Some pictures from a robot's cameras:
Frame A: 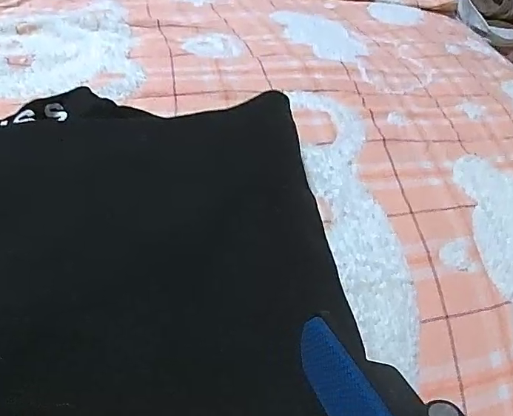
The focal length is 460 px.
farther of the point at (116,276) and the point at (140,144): point at (140,144)
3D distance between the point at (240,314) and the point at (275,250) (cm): 3.9
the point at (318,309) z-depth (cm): 20.8
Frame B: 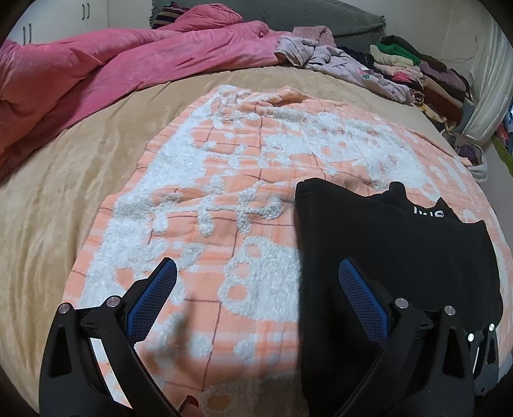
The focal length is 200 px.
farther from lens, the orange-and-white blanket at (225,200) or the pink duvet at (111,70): pink duvet
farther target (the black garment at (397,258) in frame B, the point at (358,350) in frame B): black garment at (397,258) in frame B
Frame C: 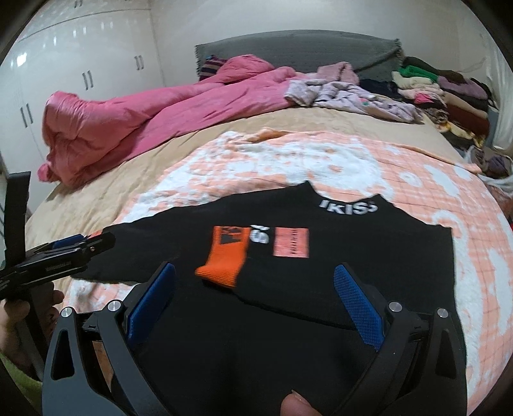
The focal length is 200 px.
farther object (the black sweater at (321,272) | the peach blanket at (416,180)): peach blanket
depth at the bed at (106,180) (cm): 54.8
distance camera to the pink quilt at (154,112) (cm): 71.5
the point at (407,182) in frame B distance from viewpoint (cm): 27.0
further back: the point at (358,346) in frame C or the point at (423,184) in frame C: point at (423,184) in frame C
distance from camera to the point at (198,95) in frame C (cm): 79.3
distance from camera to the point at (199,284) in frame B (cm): 15.0
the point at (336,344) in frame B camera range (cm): 11.0
